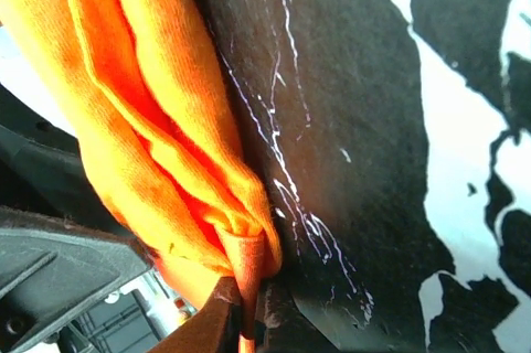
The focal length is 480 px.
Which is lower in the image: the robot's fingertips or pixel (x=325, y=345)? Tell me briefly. Pixel (x=325, y=345) is lower in the image.
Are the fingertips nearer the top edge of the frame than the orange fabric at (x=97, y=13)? No.
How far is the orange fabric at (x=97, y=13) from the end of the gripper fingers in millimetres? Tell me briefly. Something like 87 mm.
